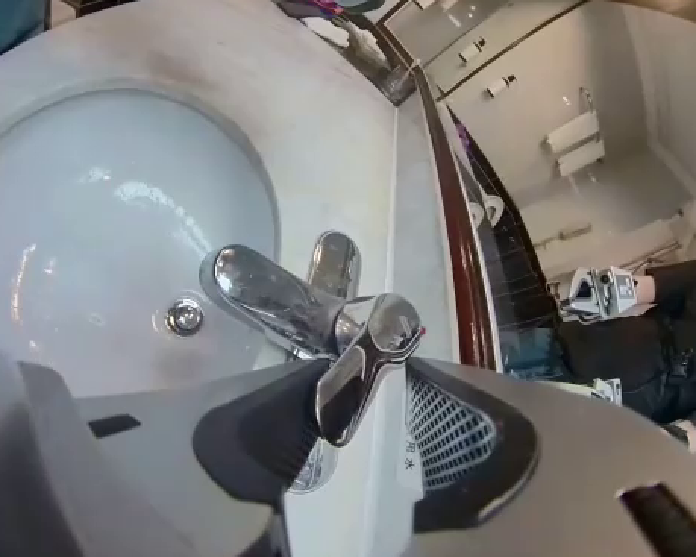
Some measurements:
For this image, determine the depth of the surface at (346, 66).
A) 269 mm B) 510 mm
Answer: B) 510 mm
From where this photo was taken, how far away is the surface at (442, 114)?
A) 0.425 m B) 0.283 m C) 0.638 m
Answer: A) 0.425 m
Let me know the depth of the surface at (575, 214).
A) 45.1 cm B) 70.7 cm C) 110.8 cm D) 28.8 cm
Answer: C) 110.8 cm
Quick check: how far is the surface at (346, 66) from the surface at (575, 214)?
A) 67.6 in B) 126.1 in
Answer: A) 67.6 in
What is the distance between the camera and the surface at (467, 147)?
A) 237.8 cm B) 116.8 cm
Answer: B) 116.8 cm
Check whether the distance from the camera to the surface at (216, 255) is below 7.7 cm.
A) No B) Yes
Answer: A) No
